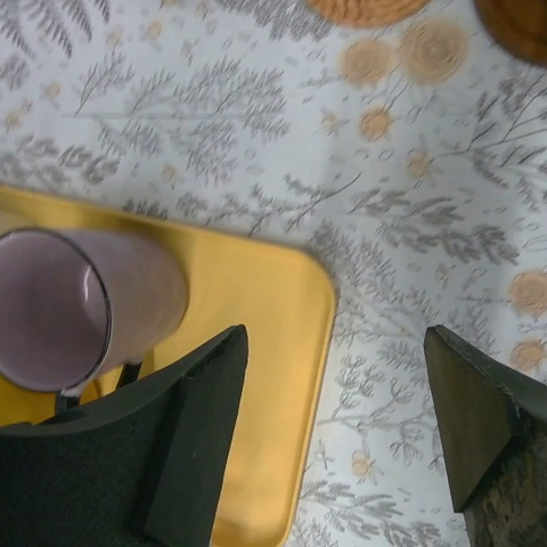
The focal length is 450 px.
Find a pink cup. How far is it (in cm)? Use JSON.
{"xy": [68, 304], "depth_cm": 29.9}
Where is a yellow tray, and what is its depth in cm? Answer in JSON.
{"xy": [271, 290], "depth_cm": 29.9}
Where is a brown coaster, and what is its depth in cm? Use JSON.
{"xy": [522, 27], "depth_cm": 25.0}
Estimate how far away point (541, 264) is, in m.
0.27
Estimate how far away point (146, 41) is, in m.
0.30
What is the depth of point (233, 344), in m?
0.13
